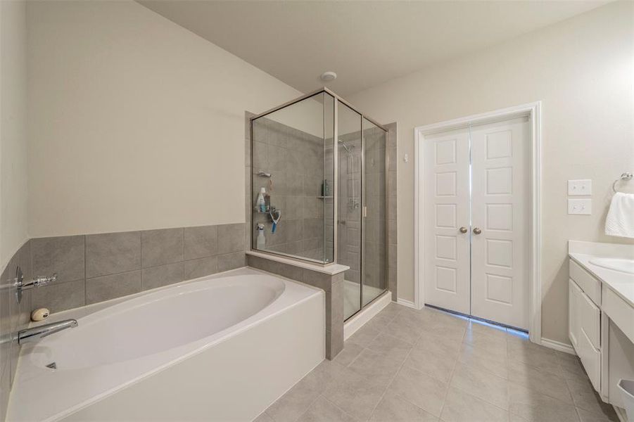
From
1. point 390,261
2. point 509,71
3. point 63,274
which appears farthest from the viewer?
point 390,261

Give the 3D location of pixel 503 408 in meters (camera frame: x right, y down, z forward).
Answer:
(1.05, 1.11, 1.27)

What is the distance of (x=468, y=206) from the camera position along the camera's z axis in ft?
7.45

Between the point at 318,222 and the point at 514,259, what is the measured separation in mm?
1809

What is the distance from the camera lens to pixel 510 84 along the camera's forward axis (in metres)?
1.96

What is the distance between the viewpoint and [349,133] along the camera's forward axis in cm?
217

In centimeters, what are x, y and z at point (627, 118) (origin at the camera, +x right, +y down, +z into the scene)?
(212, -63, 154)

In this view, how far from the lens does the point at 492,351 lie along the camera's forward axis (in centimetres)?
176

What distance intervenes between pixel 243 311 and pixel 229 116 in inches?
69.1

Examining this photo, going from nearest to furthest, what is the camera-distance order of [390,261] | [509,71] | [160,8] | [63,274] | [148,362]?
[148,362], [63,274], [160,8], [509,71], [390,261]

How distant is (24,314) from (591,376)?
305cm

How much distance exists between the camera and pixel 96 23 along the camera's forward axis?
4.74ft

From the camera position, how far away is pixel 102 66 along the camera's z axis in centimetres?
146

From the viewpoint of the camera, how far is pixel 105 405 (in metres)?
0.76

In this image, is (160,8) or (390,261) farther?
(390,261)

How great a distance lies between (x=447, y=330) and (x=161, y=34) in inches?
134

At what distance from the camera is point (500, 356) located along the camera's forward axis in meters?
1.70

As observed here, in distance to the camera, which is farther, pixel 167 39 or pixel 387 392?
pixel 167 39

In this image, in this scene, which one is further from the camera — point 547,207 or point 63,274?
point 547,207

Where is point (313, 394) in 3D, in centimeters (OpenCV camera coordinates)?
(-2, 112, 137)

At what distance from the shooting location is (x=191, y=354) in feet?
3.20

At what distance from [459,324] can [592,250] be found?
3.76 feet

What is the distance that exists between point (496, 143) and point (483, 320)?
67.2 inches
